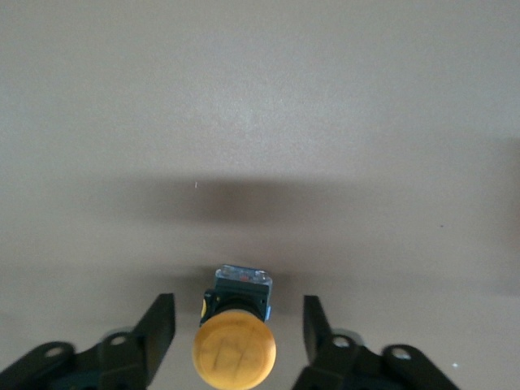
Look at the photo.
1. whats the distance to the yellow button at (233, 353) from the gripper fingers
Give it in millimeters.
29 mm in a straight line.
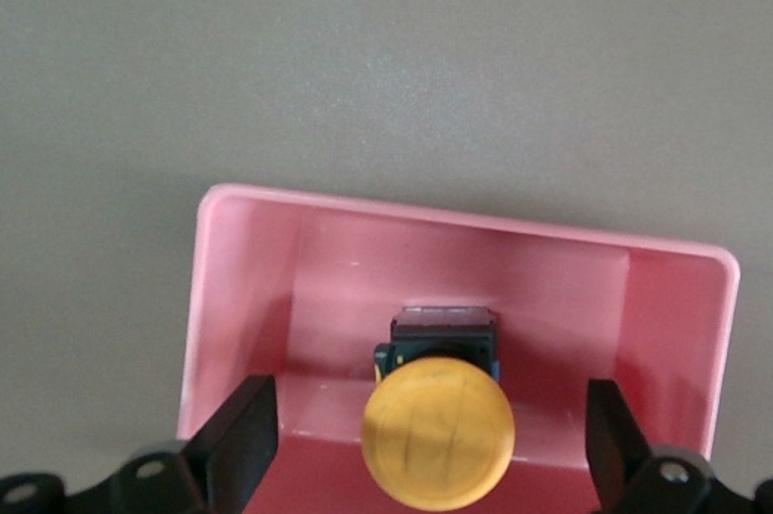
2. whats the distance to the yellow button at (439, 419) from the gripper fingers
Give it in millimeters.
25 mm in a straight line.
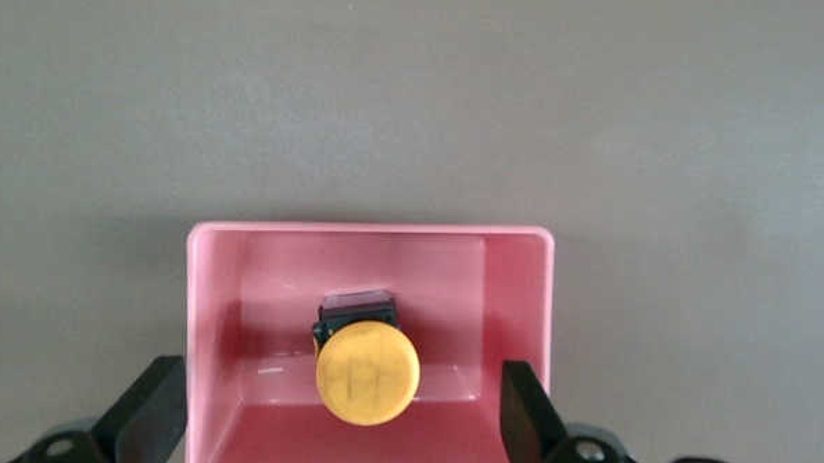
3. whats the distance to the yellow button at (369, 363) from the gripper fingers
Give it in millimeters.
35 mm in a straight line.
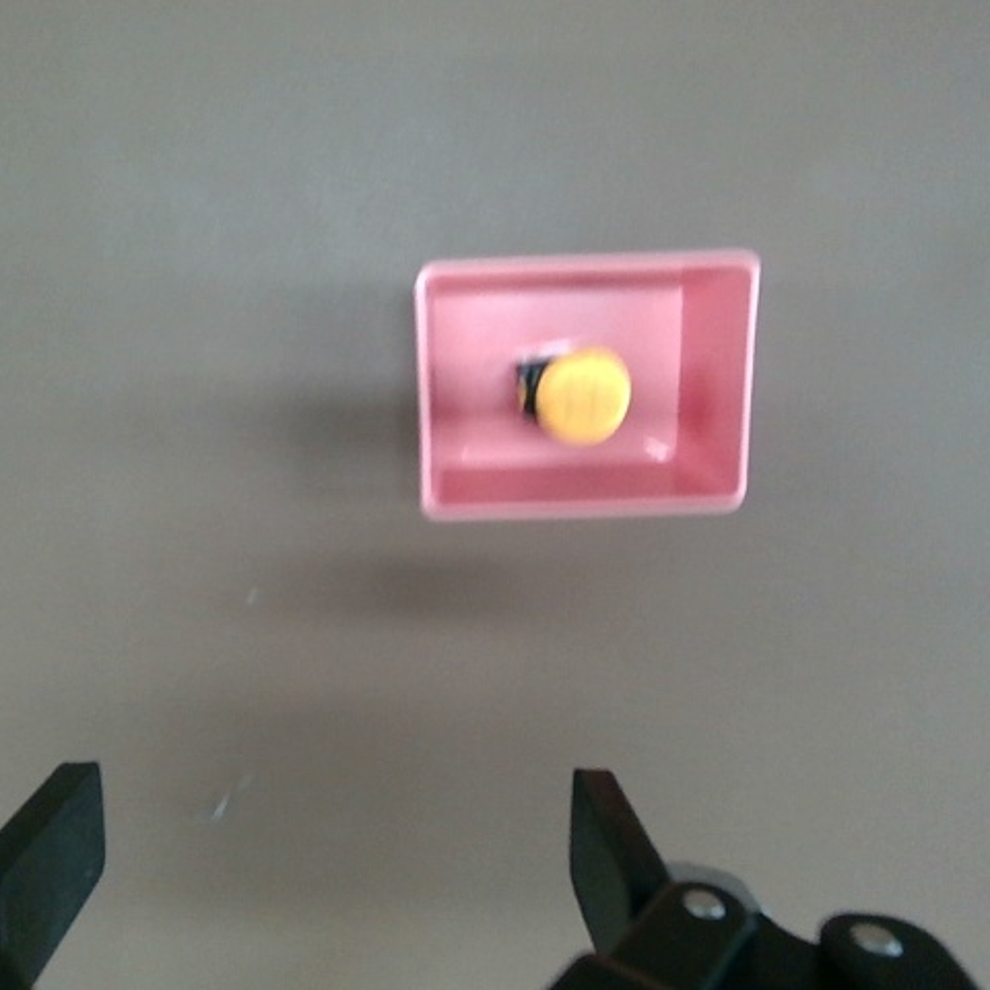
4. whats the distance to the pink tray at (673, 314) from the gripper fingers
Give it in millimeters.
323 mm in a straight line.
